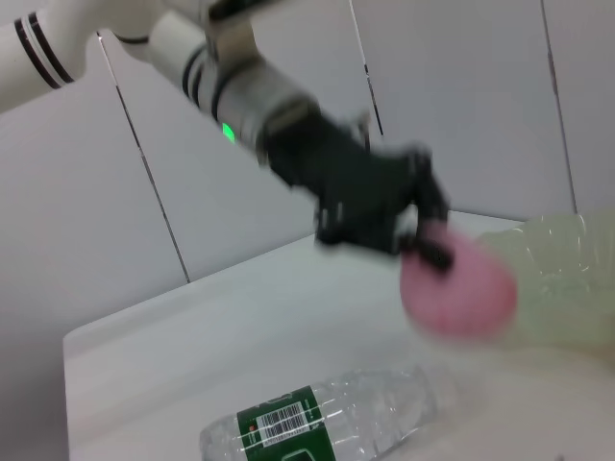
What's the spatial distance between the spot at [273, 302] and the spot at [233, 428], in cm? 36.6
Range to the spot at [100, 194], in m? 0.879
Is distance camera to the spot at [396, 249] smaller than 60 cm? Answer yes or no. yes
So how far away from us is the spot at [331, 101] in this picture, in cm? 99.0
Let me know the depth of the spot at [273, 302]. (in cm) 75.7
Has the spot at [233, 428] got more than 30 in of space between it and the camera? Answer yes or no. no
